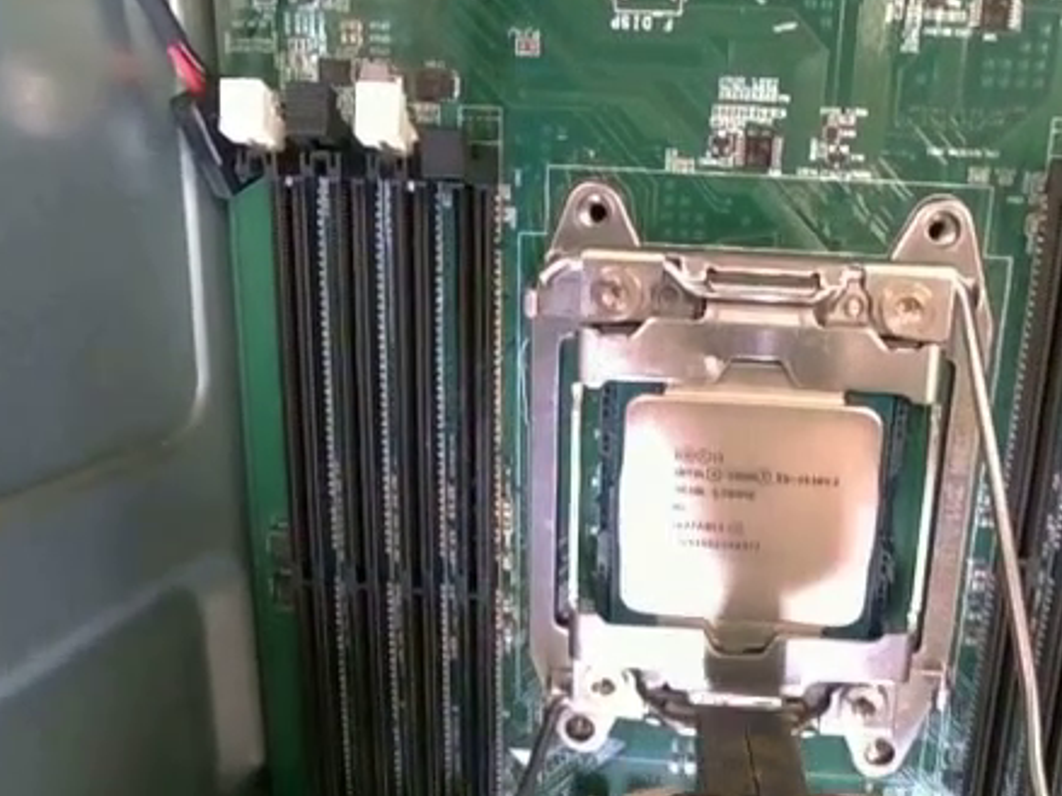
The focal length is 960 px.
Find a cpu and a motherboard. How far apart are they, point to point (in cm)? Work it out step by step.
Cpu: pixel (751, 509), depth ≈ 16.0 cm
Motherboard: pixel (860, 100), depth ≈ 15.0 cm
Difference in the image plane ≈ 6.7 cm
Depth difference = 16.0 - 15.0 = 1.0 cm
Distance = sqrt(difference in the image plane^2 + depth difference^2) = sqrt(6.7^2 + 1.0^2) = 6.8 cm
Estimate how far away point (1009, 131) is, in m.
0.149
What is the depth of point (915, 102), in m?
0.149
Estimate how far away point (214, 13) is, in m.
0.154
